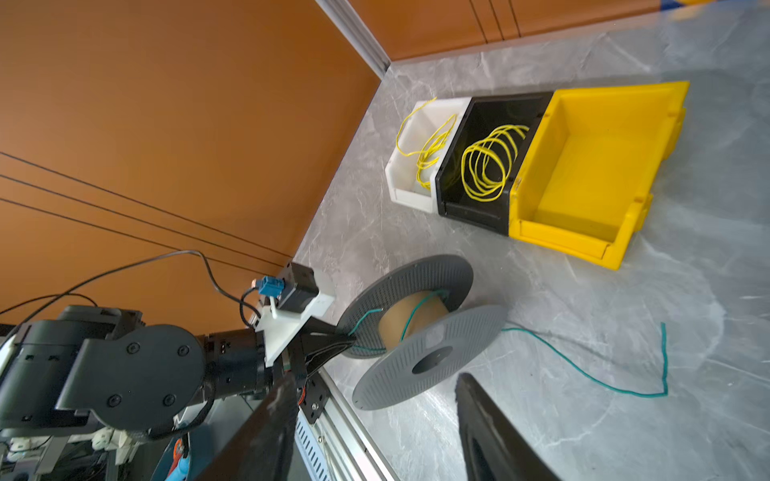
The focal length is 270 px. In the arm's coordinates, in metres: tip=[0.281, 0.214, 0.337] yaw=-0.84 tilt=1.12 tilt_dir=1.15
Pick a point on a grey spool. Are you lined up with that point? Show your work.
Grey spool: at (434, 353)
Where the gripper would land if it went straight down: (550, 387)
Offset right in the picture ≈ -0.085 m
Offset up in the picture ≈ 0.032 m
Picture right, in the arm's axes = (cos(yaw), sin(yaw)) = (cos(-0.84), sin(-0.84)) = (0.667, -0.745)
Picture up, in the arm's axes = (-sin(yaw), cos(yaw)) = (0.745, 0.667)
Move = offset right · picture right + offset up · picture up = -0.085 · (0.667, -0.745) + 0.032 · (0.745, 0.667) = (-0.033, 0.085) m
Goal = tip + move = (0.281, 0.214) + (-0.033, 0.085) = (0.248, 0.299) m
Distance to move = √((-0.033)² + 0.085²) = 0.091 m
Lined up (within 0.02 m)? 0.091 ≥ 0.02, so no
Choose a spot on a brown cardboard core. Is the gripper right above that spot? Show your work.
Brown cardboard core: at (402, 306)
Where the gripper would land if it went straight down: (550, 387)
Offset right in the picture ≈ -0.104 m
Offset up in the picture ≈ 0.079 m
Picture right, in the arm's axes = (cos(yaw), sin(yaw)) = (cos(-0.84), sin(-0.84)) = (0.667, -0.745)
Picture up, in the arm's axes = (-sin(yaw), cos(yaw)) = (0.745, 0.667)
Move = offset right · picture right + offset up · picture up = -0.104 · (0.667, -0.745) + 0.079 · (0.745, 0.667) = (-0.011, 0.130) m
Goal = tip + move = (0.281, 0.214) + (-0.011, 0.130) = (0.270, 0.344) m
Distance to move = √((-0.011)² + 0.130²) = 0.130 m
Lined up (within 0.02 m)? 0.130 ≥ 0.02, so no
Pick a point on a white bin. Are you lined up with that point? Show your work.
White bin: at (410, 194)
Where the gripper would land if it went straight down: (550, 387)
Offset right in the picture ≈ -0.141 m
Offset up in the picture ≈ 0.300 m
Picture right, in the arm's axes = (cos(yaw), sin(yaw)) = (cos(-0.84), sin(-0.84)) = (0.667, -0.745)
Picture up, in the arm's axes = (-sin(yaw), cos(yaw)) = (0.745, 0.667)
Move = offset right · picture right + offset up · picture up = -0.141 · (0.667, -0.745) + 0.300 · (0.745, 0.667) = (0.129, 0.305) m
Goal = tip + move = (0.281, 0.214) + (0.129, 0.305) = (0.410, 0.519) m
Distance to move = √(0.129² + 0.305²) = 0.331 m
Lined up (within 0.02 m)? 0.331 ≥ 0.02, so no
